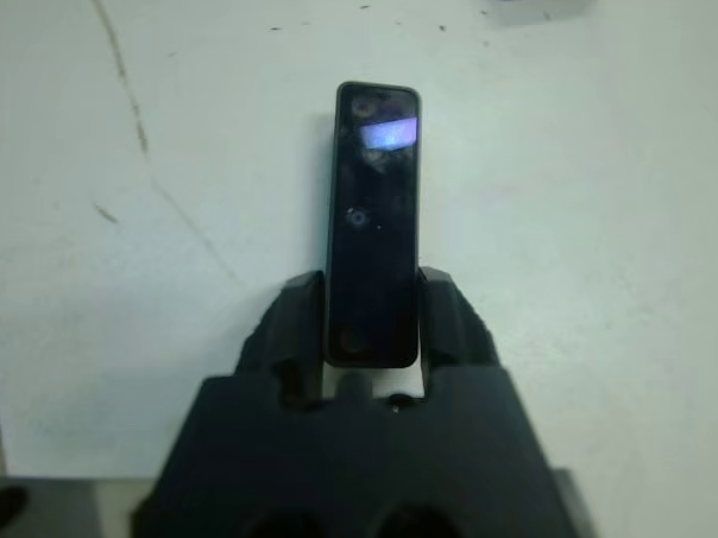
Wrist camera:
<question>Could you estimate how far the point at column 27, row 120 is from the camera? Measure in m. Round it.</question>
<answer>approx. 0.12 metres</answer>
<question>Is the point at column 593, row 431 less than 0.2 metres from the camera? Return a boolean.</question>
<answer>true</answer>
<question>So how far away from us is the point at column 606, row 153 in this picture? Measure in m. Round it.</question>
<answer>approx. 0.14 metres</answer>
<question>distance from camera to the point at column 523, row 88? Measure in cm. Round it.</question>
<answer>approx. 14 centimetres</answer>
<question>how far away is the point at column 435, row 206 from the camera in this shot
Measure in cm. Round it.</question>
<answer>approx. 13 centimetres</answer>
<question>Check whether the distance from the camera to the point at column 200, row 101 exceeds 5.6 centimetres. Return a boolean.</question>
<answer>true</answer>
